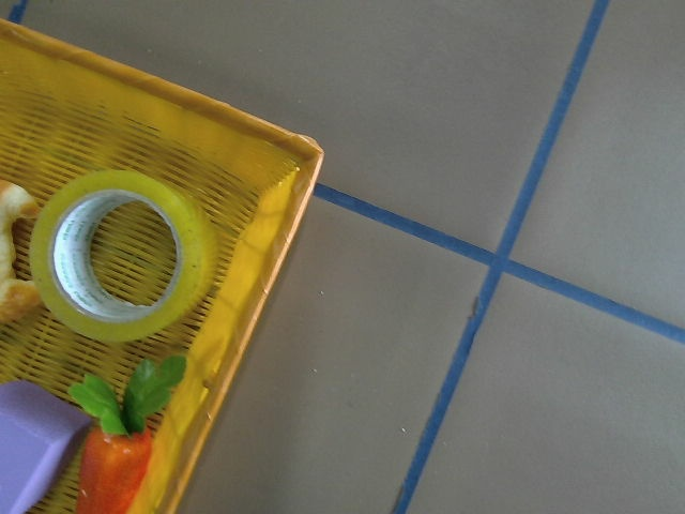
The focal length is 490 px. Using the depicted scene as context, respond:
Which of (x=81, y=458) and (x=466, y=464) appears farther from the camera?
(x=466, y=464)

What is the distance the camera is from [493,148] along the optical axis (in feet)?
1.20

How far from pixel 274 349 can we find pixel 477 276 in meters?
0.16

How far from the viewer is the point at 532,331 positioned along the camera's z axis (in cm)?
36.4

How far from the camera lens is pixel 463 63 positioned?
0.36 metres

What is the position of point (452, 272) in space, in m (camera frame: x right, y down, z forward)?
(0.080, 0.013, 0.364)

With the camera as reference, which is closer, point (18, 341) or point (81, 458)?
point (81, 458)

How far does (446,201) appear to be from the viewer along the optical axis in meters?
0.36

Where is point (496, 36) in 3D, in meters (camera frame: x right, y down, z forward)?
(0.112, -0.161, 0.364)

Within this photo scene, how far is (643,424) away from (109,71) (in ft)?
1.44

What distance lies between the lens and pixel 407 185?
0.36 m

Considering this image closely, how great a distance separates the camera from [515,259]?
36.4 centimetres

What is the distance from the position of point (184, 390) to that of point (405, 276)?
17.5 cm

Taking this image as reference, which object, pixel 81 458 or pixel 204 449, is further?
pixel 204 449

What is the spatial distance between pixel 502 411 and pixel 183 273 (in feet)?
0.81

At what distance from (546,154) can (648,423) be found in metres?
0.21

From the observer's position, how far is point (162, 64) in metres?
0.37

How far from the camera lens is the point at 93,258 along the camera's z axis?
36.1 cm

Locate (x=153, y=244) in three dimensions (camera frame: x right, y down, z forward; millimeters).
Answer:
(-139, -8, 363)

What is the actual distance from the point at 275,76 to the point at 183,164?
9.4cm

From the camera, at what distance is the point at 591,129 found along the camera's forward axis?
0.36 metres
